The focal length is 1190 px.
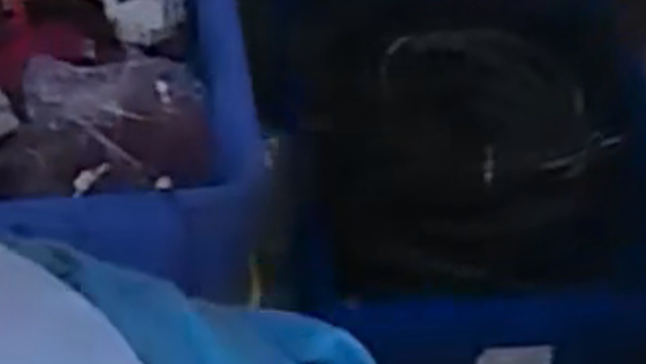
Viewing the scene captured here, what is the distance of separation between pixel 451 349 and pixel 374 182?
18.8 centimetres

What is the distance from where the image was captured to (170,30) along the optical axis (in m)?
1.345

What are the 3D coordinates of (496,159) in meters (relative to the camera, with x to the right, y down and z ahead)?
(0.180, -0.024, 1.237)

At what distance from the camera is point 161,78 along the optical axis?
1212mm

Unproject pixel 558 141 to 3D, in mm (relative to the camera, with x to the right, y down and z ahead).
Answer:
(248, -43, 1266)

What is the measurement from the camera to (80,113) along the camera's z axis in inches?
47.07

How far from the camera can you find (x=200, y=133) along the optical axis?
1208 millimetres

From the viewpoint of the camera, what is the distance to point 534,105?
1.278 meters

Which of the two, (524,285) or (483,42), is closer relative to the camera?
(524,285)

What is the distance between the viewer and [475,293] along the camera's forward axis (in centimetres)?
121.7

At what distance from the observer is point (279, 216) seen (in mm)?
1229

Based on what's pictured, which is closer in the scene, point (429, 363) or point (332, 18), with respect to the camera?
point (429, 363)

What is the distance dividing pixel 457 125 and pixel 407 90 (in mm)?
73

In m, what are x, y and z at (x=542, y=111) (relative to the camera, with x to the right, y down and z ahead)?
(0.234, -0.075, 1.279)

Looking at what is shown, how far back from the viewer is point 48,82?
1.182 m

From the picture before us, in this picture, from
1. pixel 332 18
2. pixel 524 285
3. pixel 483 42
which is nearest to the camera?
pixel 524 285

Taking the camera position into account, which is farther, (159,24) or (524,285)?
(159,24)

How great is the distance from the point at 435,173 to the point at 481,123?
0.075 metres

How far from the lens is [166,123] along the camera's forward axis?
3.963 ft

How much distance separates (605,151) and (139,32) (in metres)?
0.530

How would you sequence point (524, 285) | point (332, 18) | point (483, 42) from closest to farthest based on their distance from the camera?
point (524, 285), point (483, 42), point (332, 18)

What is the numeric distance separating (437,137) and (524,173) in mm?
97

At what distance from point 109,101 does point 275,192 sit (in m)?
0.194
